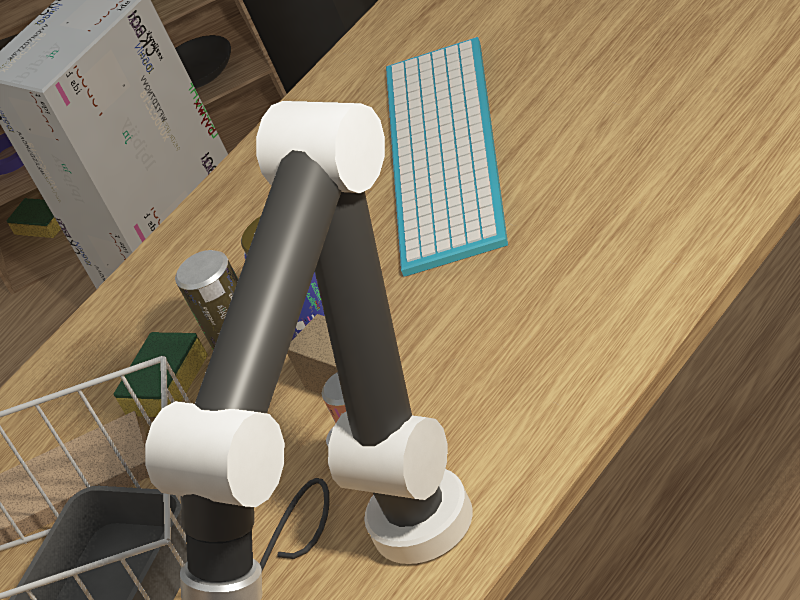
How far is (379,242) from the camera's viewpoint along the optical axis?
2606 millimetres

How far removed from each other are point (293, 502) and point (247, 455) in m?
0.480

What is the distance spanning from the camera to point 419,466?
83.59 inches

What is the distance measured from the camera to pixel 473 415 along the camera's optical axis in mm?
2322

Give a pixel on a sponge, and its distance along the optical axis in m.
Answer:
(147, 380), 2.499 m

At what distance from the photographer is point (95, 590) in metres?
2.318

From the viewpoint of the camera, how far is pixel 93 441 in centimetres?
247.4

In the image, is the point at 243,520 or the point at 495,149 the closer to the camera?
the point at 243,520

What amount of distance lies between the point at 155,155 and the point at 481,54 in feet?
3.532

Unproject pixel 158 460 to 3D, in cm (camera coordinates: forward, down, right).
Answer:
(185.6, 13.9, -20.9)

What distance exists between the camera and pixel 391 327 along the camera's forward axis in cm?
208.9

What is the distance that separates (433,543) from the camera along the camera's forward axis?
2.167 metres

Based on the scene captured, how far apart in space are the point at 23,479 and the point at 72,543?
148 millimetres

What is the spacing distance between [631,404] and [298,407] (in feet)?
1.315

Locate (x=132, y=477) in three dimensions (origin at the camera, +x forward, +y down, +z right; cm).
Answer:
(237.2, 19.7, -29.6)

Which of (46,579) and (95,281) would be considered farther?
(95,281)

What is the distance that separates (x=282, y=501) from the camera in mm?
2325

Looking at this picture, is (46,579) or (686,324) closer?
(46,579)
